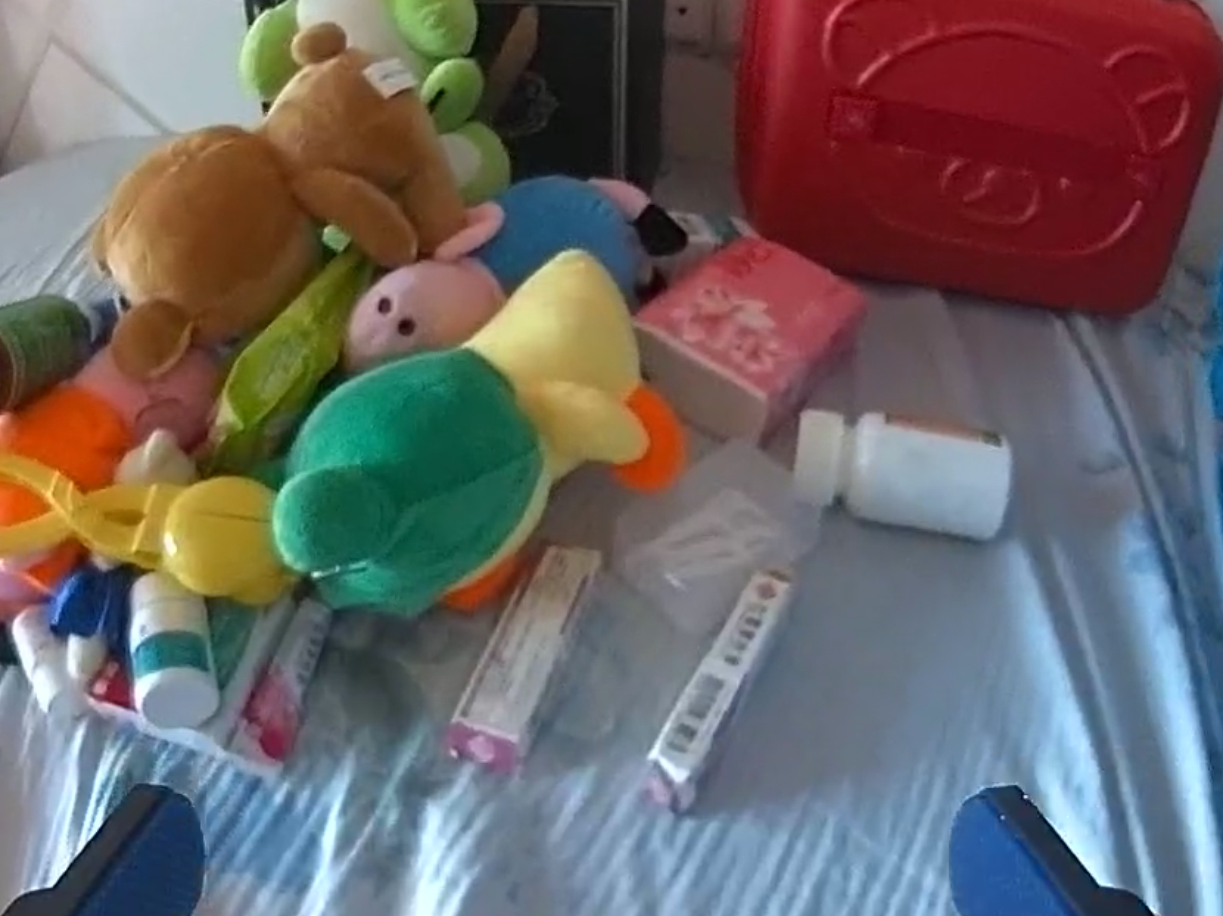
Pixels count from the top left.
I'm curious how wide the white pill bottle at (927, 474) is. Report lengths in centimeters. Format: JSON
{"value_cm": 4.9}
Estimate depth: the white pill bottle at (927, 474). Report lengths in centimeters. Format: JSON
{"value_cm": 38.3}
